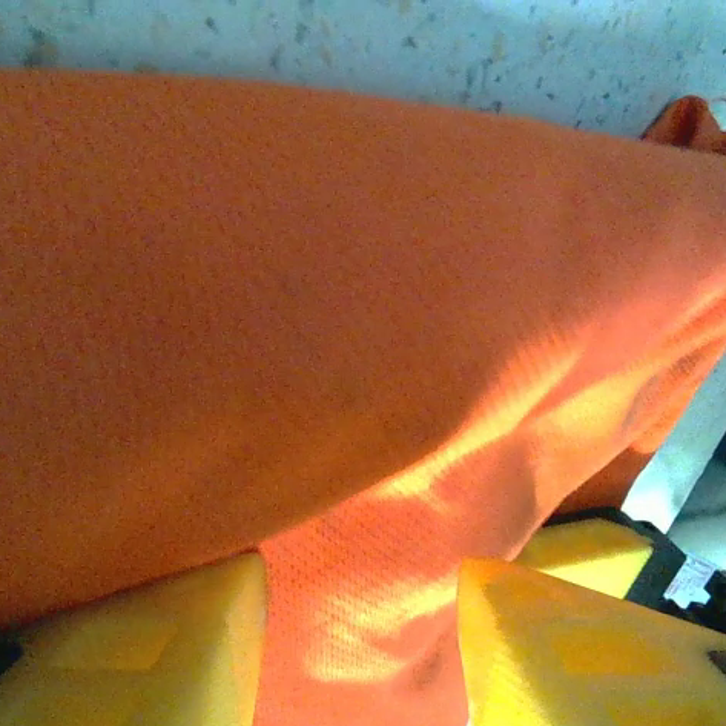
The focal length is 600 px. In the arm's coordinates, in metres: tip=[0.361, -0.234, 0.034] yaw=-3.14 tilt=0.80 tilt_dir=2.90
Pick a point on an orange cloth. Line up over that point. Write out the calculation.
Orange cloth: pixel (175, 313)
Spot straight below the gripper: (302, 535)
Error right in the picture: about -0.012 m
Error up in the picture: about 0.047 m
Picture right, in the arm's axes = (cos(yaw), sin(yaw)) = (cos(-3.14), sin(-3.14)) = (-1.000, -0.002)
Picture up, in the arm's axes = (-sin(yaw), cos(yaw)) = (0.002, -1.000)
Move = error right * picture right + error up * picture up = -0.012 * (-1.000, -0.002) + 0.047 * (0.002, -1.000) = (0.012, -0.047) m
New position = tip + move = (0.361, -0.234) + (0.012, -0.047) = (0.373, -0.281) m
Distance to move = sqrt(0.012^2 + (-0.047)^2) = 0.049 m
Lined up before the move (within 0.02 m)? 0.049 >= 0.02, so no
